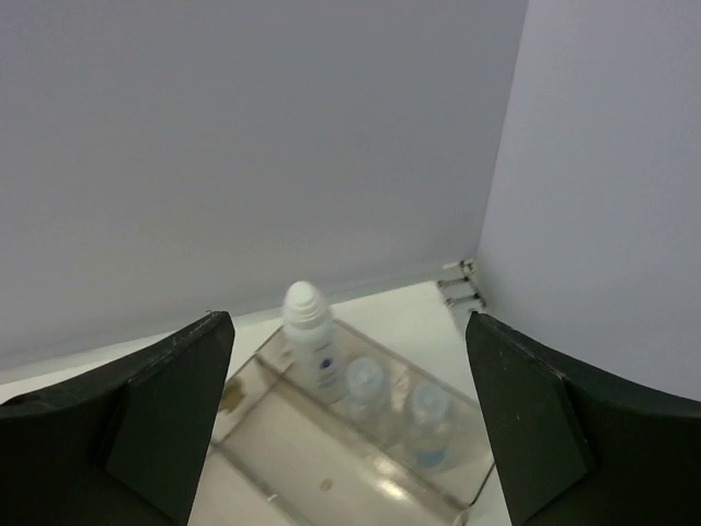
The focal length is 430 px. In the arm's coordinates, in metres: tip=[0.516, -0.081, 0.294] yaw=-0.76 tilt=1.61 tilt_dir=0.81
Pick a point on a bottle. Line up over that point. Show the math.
Bottle: pixel (308, 318)
Where the gripper would land: (374, 521)
Offset right in the picture ≈ -0.043 m
Offset up in the picture ≈ 0.112 m
Picture right, in the arm's axes = (cos(yaw), sin(yaw)) = (cos(-0.76), sin(-0.76)) = (0.725, -0.689)
Picture up, in the arm's axes = (-sin(yaw), cos(yaw)) = (0.689, 0.725)
Move = offset right × picture right + offset up × picture up = -0.043 × (0.725, -0.689) + 0.112 × (0.689, 0.725) = (0.046, 0.111) m
New position = tip + move = (0.516, -0.081) + (0.046, 0.111) = (0.562, 0.030) m
Distance to move = √(0.046² + 0.111²) = 0.120 m
Lined up to begin with (within 0.02 m)? 0.120 ≥ 0.02, so no
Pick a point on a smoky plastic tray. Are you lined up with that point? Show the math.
Smoky plastic tray: pixel (308, 465)
Where the gripper would land: (374, 521)
Offset right in the picture ≈ -0.060 m
Offset up in the picture ≈ 0.047 m
Picture right, in the arm's axes = (cos(yaw), sin(yaw)) = (cos(-0.76), sin(-0.76)) = (0.725, -0.689)
Picture up, in the arm's axes = (-sin(yaw), cos(yaw)) = (0.689, 0.725)
Move = offset right × picture right + offset up × picture up = -0.060 × (0.725, -0.689) + 0.047 × (0.689, 0.725) = (-0.011, 0.075) m
New position = tip + move = (0.516, -0.081) + (-0.011, 0.075) = (0.505, -0.006) m
Distance to move = √((-0.011)² + 0.075²) = 0.076 m
Lined up (within 0.02 m)? 0.076 ≥ 0.02, so no
